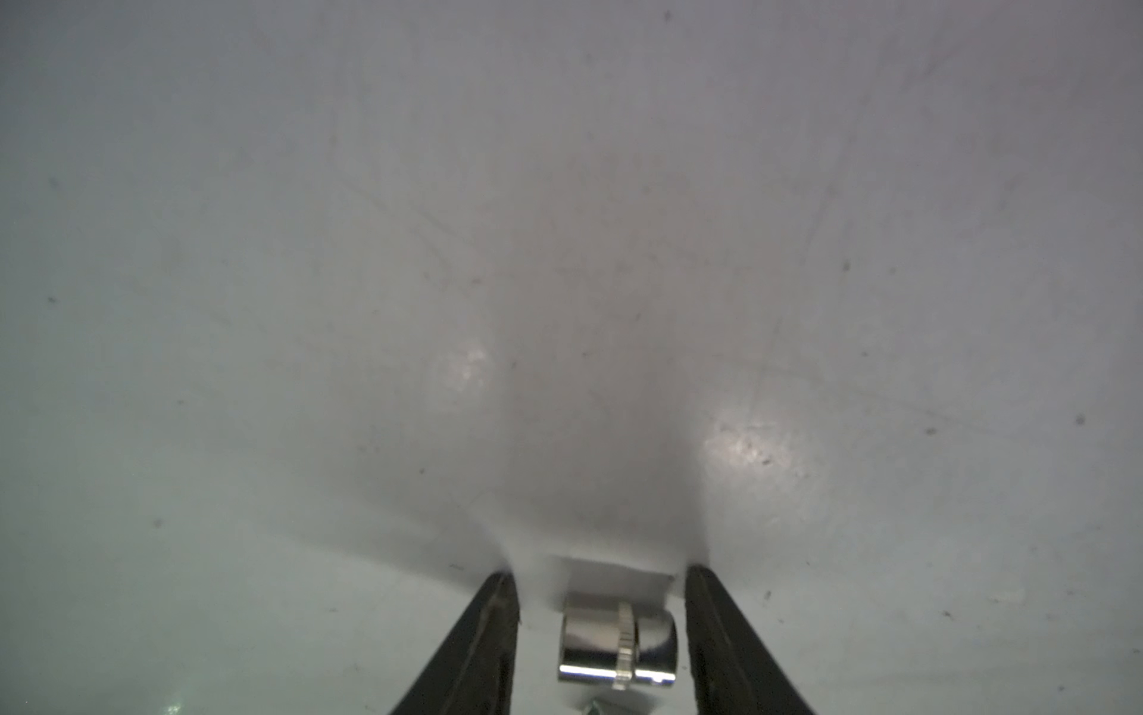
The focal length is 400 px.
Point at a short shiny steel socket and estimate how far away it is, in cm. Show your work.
Position in the image: (617, 639)
Edge pixels: (561, 637), (677, 651)
Size in the image = √((677 - 561)² + (651 - 637)²) = 117 px
Actual size ≈ 2.7 cm
Distance from the camera = focal length × actual size / size in the image = 400 × 2.7 / 117 = 9.2 cm
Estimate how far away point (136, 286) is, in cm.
6.3
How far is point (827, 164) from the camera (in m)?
0.056
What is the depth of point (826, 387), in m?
0.072
